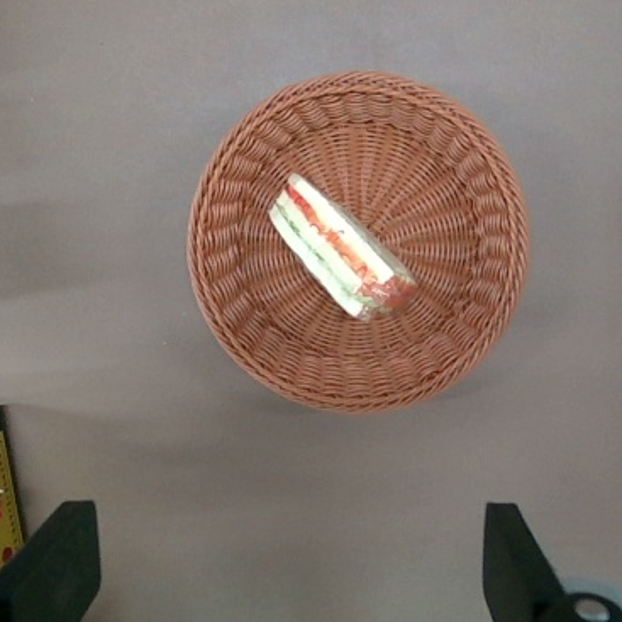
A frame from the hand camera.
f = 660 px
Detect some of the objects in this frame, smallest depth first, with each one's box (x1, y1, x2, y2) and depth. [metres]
wrapped sandwich: [269, 175, 417, 320]; 0.503 m
brown wicker basket: [188, 73, 529, 412]; 0.590 m

